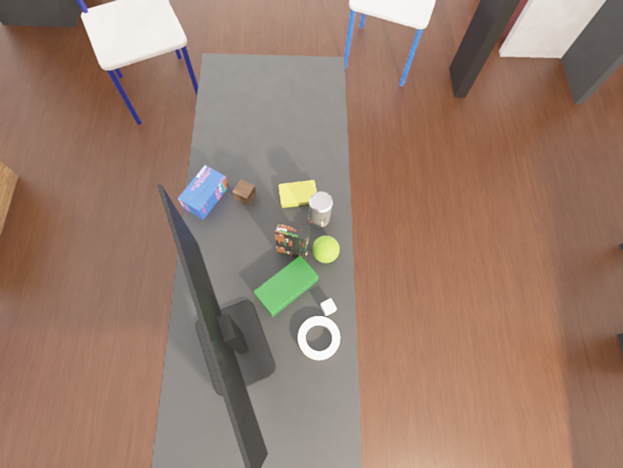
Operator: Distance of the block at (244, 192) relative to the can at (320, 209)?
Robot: 252 mm.
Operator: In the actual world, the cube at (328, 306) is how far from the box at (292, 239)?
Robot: 220 mm.
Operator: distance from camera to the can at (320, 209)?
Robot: 1161 mm.
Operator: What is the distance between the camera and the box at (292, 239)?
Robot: 1093 mm.
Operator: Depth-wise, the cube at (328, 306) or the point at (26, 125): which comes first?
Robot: The cube at (328, 306).
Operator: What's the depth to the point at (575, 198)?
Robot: 2352 mm.
